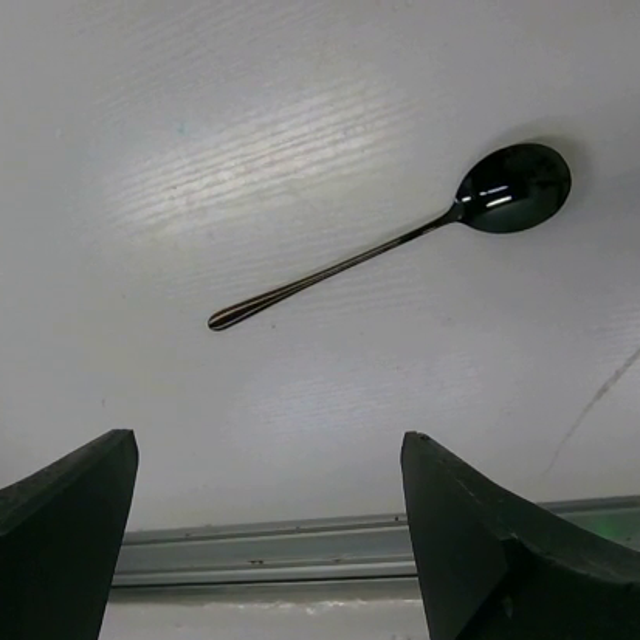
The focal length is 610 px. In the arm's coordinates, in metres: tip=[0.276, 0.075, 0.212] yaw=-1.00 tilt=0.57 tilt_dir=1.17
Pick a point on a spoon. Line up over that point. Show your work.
Spoon: pixel (518, 185)
Where the gripper would land: (409, 265)
Gap right in the image ~ 0.049 m
Gap up in the image ~ 0.045 m
Image right, in the arm's axes = (cos(yaw), sin(yaw)) = (cos(-1.00), sin(-1.00)) = (0.540, -0.841)
Image up, in the arm's axes = (-sin(yaw), cos(yaw)) = (0.841, 0.540)
Move = gap right * image right + gap up * image up = 0.049 * (0.540, -0.841) + 0.045 * (0.841, 0.540) = (0.064, -0.017) m
Goal = tip + move = (0.276, 0.075) + (0.064, -0.017) = (0.340, 0.058) m
Length of the move = sqrt(0.064**2 + (-0.017)**2) = 0.066 m
Lined up before moving (within 0.02 m)? 0.066 >= 0.02, so no
